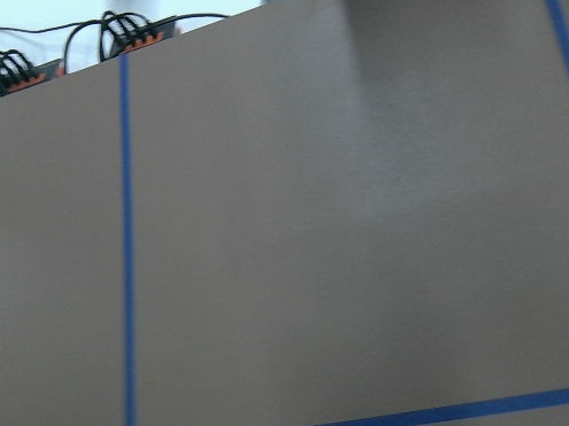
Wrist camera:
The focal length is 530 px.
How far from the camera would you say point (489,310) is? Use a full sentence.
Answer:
The estimated depth of point (489,310) from the camera is 0.360 meters.
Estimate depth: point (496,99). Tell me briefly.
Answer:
Point (496,99) lies at roughly 0.384 meters from the camera.
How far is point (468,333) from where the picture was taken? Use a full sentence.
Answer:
The distance from the camera to point (468,333) comes out to 0.356 meters.
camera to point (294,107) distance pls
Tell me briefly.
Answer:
Along the camera's viewing axis, point (294,107) is 0.377 meters out.
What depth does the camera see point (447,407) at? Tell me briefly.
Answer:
Measured from the camera, point (447,407) is 0.349 meters away.
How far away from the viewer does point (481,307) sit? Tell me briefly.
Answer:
Measured from the camera, point (481,307) is 0.360 meters away.
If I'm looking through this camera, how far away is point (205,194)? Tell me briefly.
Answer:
The picture puts point (205,194) at a depth of 0.380 meters.
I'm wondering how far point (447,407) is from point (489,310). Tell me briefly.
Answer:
As the crow flies, point (489,310) to point (447,407) is 0.070 meters.
